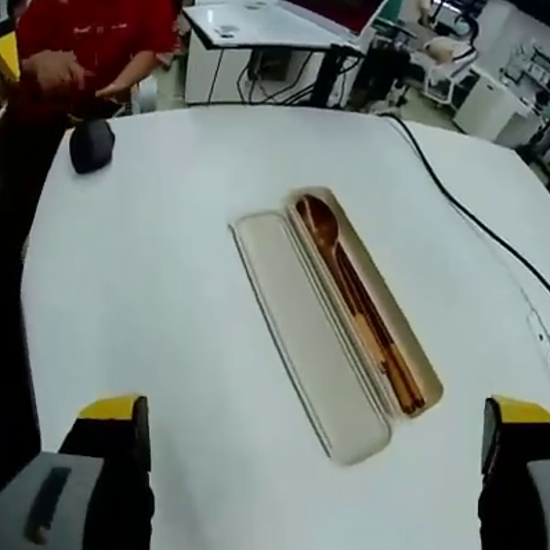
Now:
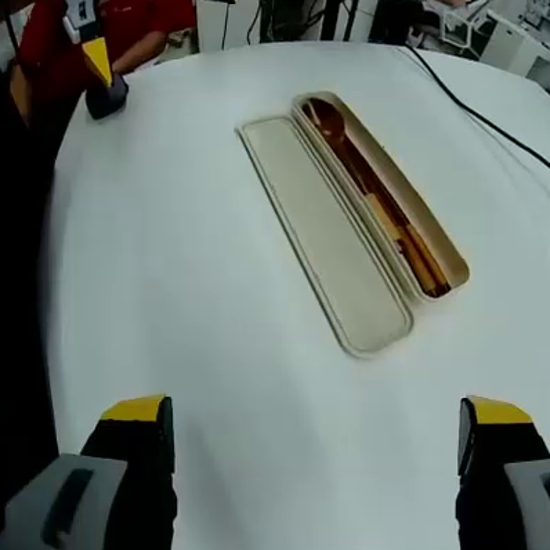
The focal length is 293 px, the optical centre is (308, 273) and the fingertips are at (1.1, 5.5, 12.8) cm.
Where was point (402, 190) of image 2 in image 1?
[389, 308]
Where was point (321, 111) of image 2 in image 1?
[316, 212]
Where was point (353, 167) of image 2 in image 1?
[344, 283]
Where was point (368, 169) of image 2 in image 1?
[358, 284]
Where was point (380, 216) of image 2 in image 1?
[367, 338]
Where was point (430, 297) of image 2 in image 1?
[408, 416]
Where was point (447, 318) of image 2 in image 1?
[421, 431]
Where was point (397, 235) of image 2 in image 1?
[381, 357]
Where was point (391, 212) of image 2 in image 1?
[377, 332]
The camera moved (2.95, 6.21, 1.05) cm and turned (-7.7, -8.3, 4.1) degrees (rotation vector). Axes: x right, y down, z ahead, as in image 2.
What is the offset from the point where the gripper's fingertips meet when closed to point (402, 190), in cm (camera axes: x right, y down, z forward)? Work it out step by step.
In image 1: (389, 308)
Lens distortion: too large to triangulate
Estimated depth ≈ 23.0 cm
Right of the camera ≈ 7.9 cm
Down from the camera ≈ -7.0 cm
Offset = (right, down, depth) - fingertips = (7.9, -7.0, 23.0) - (1.1, 5.5, 12.8) = (6.8, -12.5, 10.2) cm
Between the fingers? no
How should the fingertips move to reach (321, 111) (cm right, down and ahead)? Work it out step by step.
In image 1: (316, 212)
Lens distortion: too large to triangulate
Estimated depth ≈ 26.0 cm
Right of the camera ≈ 1.3 cm
Down from the camera ≈ -16.2 cm
Offset = (right, down, depth) - fingertips = (1.3, -16.2, 26.0) - (1.1, 5.5, 12.8) = (0.2, -21.7, 13.2) cm
Between the fingers? no
